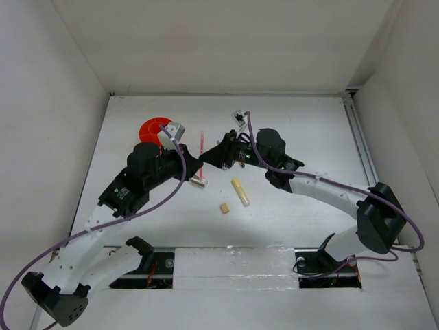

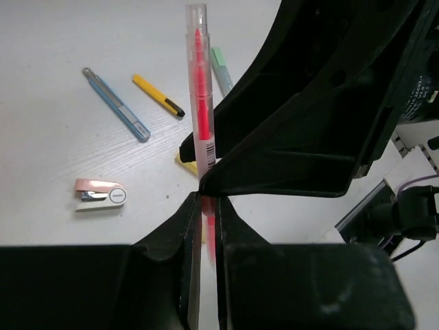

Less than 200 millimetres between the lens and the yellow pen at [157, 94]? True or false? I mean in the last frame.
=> false
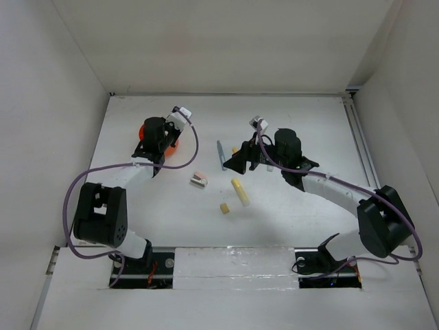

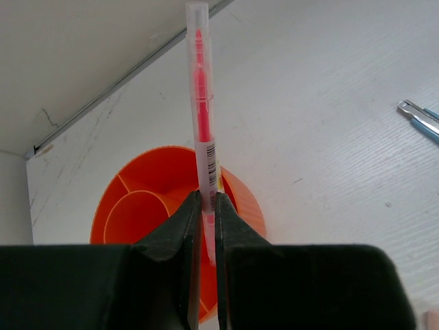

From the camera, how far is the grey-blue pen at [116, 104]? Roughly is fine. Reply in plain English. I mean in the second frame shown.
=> It's 405 millimetres away.
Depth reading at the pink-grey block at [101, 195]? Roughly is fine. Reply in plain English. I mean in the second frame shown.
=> It's roughly 348 millimetres from the lens.
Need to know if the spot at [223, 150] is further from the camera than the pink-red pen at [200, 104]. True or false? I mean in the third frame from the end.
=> true
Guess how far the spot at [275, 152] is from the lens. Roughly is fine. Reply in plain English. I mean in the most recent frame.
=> Roughly 292 millimetres from the viewpoint.
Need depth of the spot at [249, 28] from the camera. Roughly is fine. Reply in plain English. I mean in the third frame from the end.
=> That's 579 millimetres.
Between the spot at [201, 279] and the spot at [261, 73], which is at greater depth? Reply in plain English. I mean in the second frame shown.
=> The spot at [261, 73], it's more distant.
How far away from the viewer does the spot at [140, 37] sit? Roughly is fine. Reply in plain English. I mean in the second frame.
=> 462 millimetres from the camera.
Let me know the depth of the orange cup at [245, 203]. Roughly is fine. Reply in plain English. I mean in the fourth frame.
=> It's about 207 millimetres away.
